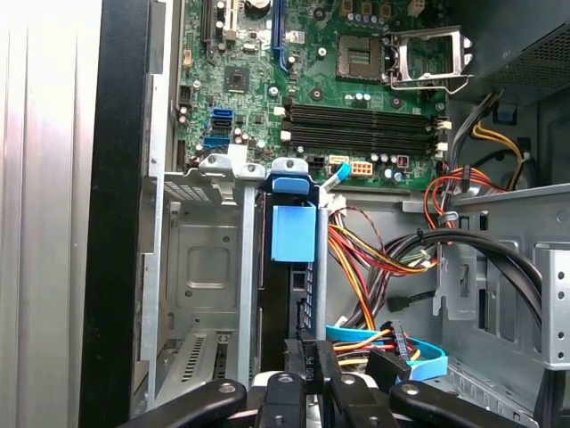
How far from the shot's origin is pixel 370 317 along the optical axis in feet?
0.83

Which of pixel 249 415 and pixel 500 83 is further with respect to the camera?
pixel 500 83

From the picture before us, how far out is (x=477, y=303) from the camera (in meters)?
0.28

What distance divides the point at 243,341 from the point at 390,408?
79mm

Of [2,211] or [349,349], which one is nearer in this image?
[349,349]

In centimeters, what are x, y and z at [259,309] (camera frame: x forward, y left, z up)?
(16.6, 1.2, -4.3)

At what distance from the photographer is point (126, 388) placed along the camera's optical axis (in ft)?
0.45

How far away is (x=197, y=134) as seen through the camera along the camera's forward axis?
299 millimetres

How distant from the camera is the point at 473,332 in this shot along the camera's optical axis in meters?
0.28

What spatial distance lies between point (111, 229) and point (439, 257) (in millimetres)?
238

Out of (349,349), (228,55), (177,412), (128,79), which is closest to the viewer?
(177,412)

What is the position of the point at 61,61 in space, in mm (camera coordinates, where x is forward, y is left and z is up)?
(304, 196, 138)

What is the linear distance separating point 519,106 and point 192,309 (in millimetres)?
373

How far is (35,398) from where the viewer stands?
292 millimetres

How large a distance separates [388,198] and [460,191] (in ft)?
0.21

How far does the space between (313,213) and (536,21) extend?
8.83 inches

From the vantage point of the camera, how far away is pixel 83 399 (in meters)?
0.13

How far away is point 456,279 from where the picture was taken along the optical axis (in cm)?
28.2

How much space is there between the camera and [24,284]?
294 mm

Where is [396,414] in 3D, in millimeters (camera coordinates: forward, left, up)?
(102, -32, -57)

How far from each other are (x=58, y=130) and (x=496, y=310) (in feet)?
1.28

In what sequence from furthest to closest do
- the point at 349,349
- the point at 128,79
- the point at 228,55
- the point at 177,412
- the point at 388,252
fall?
the point at 228,55
the point at 388,252
the point at 349,349
the point at 128,79
the point at 177,412

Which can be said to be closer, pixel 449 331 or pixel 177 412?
pixel 177 412
